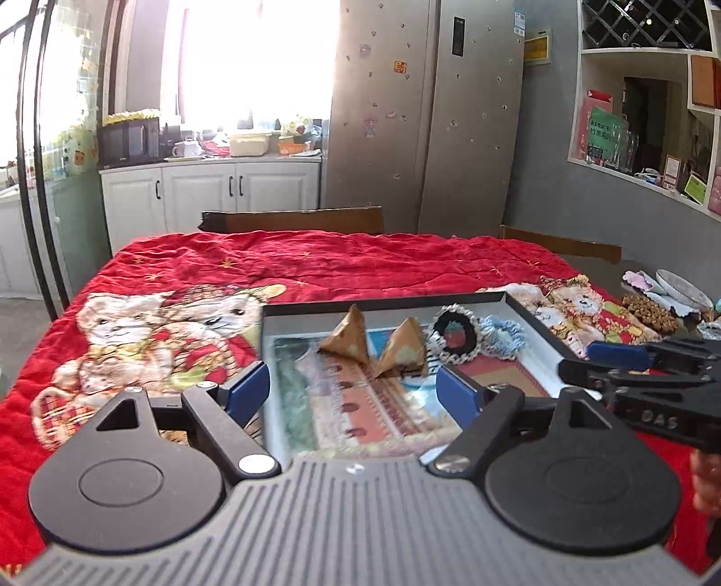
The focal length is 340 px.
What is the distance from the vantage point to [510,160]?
1.459 m

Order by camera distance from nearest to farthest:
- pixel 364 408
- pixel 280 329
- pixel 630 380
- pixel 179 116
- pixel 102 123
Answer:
pixel 630 380, pixel 364 408, pixel 280 329, pixel 102 123, pixel 179 116

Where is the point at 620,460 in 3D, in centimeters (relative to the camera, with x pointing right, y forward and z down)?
(5.4, 4.6, 3.6)

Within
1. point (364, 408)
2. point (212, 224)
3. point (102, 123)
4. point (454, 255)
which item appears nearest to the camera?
point (364, 408)

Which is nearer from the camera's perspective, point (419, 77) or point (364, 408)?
point (364, 408)

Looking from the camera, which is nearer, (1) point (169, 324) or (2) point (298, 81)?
(1) point (169, 324)

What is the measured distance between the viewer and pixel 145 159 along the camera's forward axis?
1.534 metres

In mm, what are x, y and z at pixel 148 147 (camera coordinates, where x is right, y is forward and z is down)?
(-1173, 1503, -781)

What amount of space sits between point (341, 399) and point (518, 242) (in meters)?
0.624

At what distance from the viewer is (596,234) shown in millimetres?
1055

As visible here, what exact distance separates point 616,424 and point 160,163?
2.015 meters

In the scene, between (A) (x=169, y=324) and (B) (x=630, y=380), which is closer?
(B) (x=630, y=380)

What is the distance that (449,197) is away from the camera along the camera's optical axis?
1.500m

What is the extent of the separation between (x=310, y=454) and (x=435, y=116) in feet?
4.783

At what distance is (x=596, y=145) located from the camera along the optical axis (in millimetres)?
995

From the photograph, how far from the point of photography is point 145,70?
1554 millimetres

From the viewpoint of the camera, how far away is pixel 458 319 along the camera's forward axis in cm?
37.6

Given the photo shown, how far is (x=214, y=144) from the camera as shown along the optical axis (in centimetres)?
171.3

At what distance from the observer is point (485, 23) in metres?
1.122

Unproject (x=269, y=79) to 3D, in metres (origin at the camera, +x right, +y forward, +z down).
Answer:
(-0.564, 1.824, -1.344)

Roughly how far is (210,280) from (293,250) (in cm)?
16.0

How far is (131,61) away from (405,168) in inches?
79.09

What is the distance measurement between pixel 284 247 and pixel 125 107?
2.125 metres
